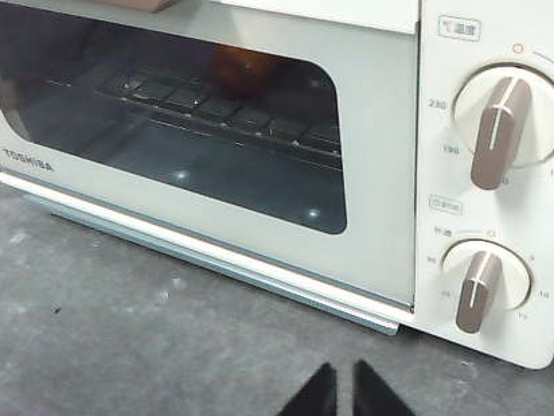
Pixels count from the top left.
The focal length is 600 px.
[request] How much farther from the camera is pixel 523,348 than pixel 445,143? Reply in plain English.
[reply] In this image, pixel 523,348 is behind pixel 445,143 by roughly 4.3 cm.
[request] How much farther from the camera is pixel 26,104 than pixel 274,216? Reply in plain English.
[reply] In this image, pixel 26,104 is behind pixel 274,216 by roughly 6.5 cm.
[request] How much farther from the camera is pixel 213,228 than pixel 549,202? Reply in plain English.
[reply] In this image, pixel 213,228 is behind pixel 549,202 by roughly 13.1 cm.
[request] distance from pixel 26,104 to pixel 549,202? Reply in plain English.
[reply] The straight-line distance between pixel 26,104 and pixel 549,202 is 29.3 cm.
